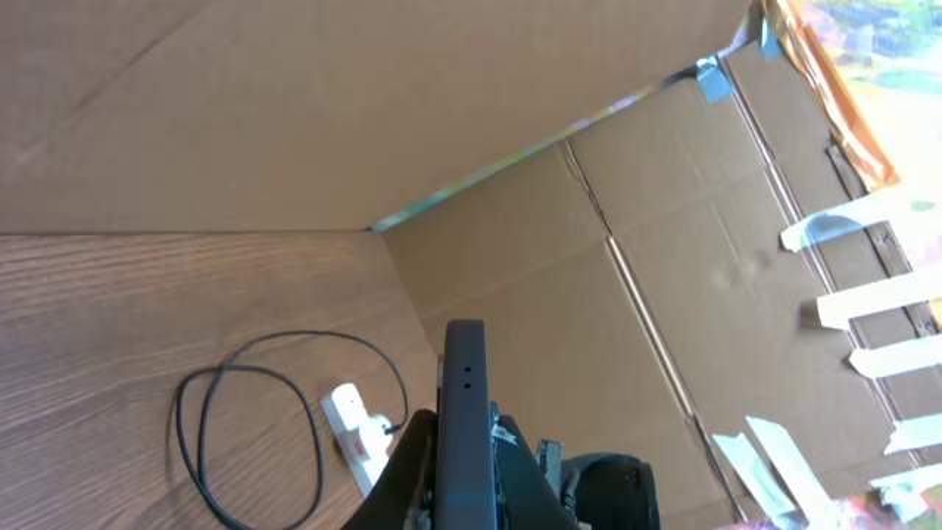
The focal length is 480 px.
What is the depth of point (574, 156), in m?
0.947
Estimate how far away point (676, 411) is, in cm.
92.0
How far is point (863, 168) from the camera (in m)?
0.812
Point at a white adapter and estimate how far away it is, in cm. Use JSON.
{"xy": [358, 427], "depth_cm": 65.3}
